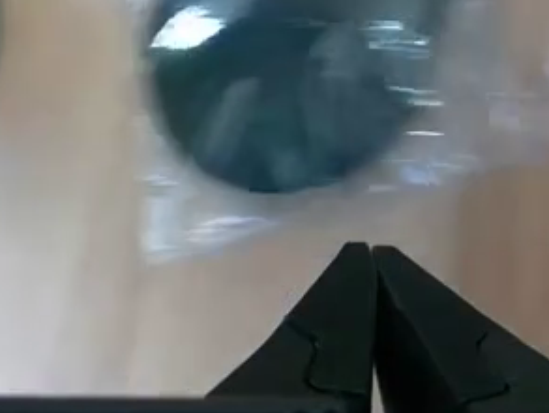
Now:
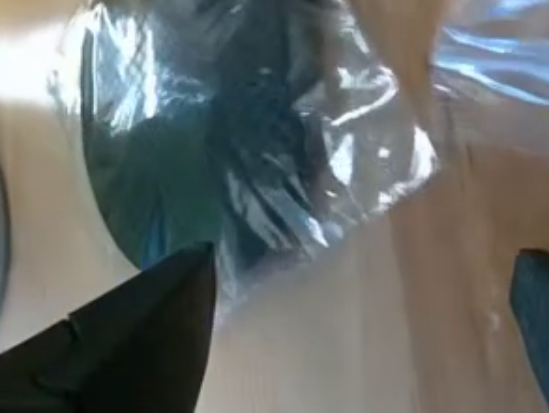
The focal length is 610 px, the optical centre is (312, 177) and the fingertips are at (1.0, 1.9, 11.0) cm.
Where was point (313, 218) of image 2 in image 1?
[397, 158]
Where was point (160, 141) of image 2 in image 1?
[244, 41]
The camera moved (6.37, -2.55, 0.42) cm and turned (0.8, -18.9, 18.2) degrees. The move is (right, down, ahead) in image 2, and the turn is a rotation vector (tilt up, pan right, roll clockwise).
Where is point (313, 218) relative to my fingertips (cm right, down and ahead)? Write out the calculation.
Same point in image 1: (397, 158)
Lens distortion: small
Corrected for the turn = (397, 158) rotated by (-0.8, 18.9, -18.2) degrees = (606, 102)
Parallax in x = 606 - 313 = 293 px
Pixels from centre = 606 - 312 = 294 px
Depth = (focal length * move right - pixels from centre * move ahead) / parallax = (610 * 6.37 - 294 * 0.42) / 293 = (3885.7 - 123.48) / 293 = 3762.22 / 293 = 12.8 cm
Right of the camera = (x - centre x) * depth / focal length = (313 - 312) * 12.8 / 610 = 0.0 cm
Down from the camera = (y - centre y) * depth / focal length = (218 - 177) * 12.8 / 610 = 0.9 cm
From the fingertips = (right, down, depth) - fingertips = (0.0, 0.9, 12.8) - (1.0, 1.9, 11.0) = (-1.0, -1.0, 1.8) cm
Between the fingers? no
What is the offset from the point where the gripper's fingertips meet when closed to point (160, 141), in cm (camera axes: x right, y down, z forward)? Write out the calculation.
Same point in image 1: (244, 41)
Lens distortion: small
Corrected for the turn = (244, 41) rotated by (-0.8, 18.9, -18.2) degrees = (406, 45)
Parallax in x = 406 - 160 = 246 px
Pixels from centre = 406 - 312 = 94 px
Depth = (focal length * move right - pixels from centre * move ahead) / parallax = (610 * 6.37 - 94 * 0.42) / 246 = (3885.7 - 39.48) / 246 = 3846.22 / 246 = 15.6 cm
Right of the camera = (x - centre x) * depth / focal length = (160 - 312) * 15.6 / 610 = -3.9 cm
Down from the camera = (y - centre y) * depth / focal length = (141 - 177) * 15.6 / 610 = -0.9 cm
From the fingertips = (right, down, depth) - fingertips = (-3.9, -0.9, 15.6) - (1.0, 1.9, 11.0) = (-4.9, -2.8, 4.6) cm
Between the fingers? no
